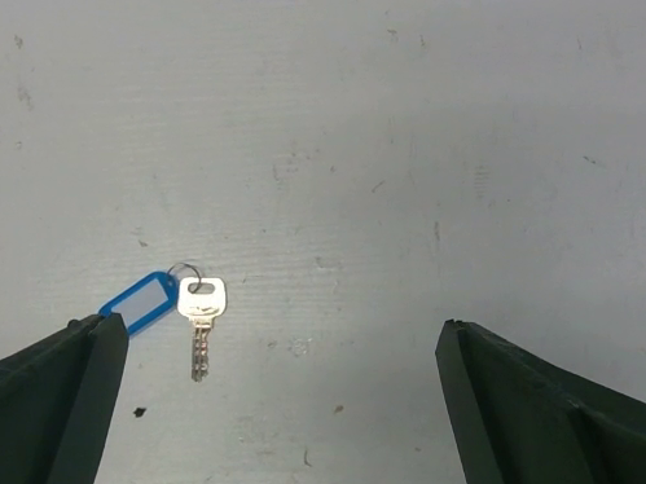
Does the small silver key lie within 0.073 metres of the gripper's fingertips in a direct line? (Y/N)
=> N
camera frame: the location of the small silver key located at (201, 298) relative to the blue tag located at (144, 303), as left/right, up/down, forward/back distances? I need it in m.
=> right: 0.030, up: 0.003, back: 0.001
